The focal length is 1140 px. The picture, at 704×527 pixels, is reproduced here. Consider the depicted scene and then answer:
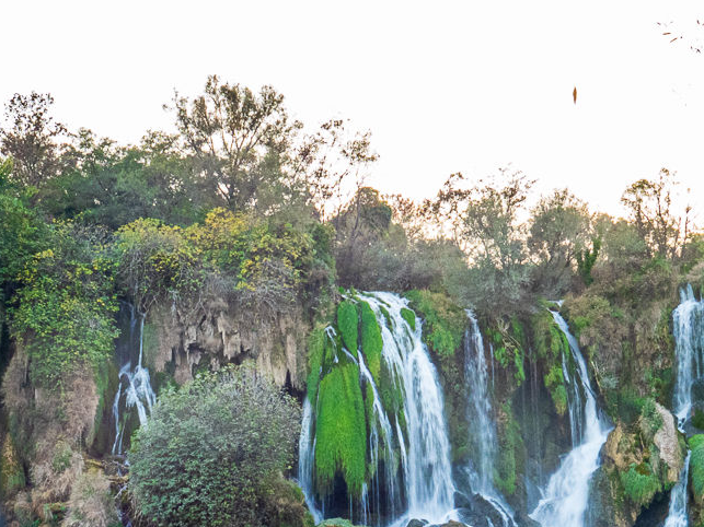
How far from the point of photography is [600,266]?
60.9 meters

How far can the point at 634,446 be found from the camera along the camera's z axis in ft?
153

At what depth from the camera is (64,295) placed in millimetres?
44208

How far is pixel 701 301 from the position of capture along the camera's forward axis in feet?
172

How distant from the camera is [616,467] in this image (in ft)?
152

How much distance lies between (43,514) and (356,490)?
12.1 meters

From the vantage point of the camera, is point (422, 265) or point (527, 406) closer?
point (527, 406)

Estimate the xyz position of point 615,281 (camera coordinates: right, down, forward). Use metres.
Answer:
(12.94, 0.95, 57.30)

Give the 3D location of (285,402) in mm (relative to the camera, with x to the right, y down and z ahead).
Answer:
(-2405, 5019, 40517)

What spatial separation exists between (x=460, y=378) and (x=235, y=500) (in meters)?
15.7

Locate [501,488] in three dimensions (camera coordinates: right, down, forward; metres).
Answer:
(6.30, 9.52, 48.10)

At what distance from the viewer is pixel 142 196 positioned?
174ft

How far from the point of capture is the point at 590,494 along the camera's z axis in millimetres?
46738

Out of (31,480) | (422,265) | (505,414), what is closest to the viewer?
(31,480)

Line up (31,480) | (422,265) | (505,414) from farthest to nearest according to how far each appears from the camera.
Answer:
(422,265) > (505,414) > (31,480)

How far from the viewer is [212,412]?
3764 cm

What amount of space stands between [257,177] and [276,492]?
25.5 meters

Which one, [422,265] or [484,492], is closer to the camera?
[484,492]

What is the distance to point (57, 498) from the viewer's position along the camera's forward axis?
38.9 meters

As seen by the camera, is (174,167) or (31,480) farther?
(174,167)

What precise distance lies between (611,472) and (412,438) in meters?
8.19

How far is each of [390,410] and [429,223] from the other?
27946 mm

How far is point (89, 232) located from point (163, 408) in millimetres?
13623
